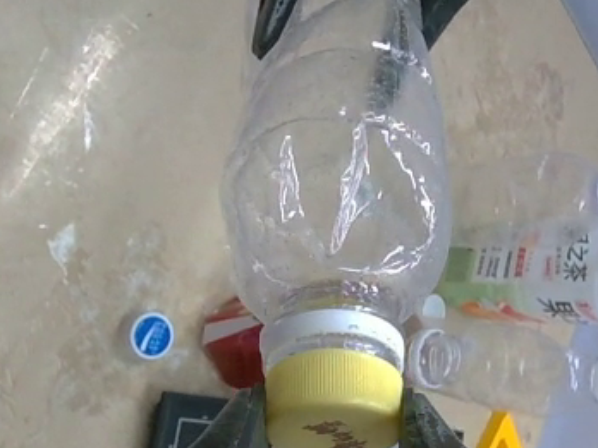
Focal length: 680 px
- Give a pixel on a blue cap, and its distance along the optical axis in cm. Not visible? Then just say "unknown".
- [150, 335], 41.4 centimeters
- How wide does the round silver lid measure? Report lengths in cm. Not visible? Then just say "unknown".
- unknown
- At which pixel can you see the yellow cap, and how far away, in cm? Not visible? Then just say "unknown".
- [332, 397], 13.3 centimeters
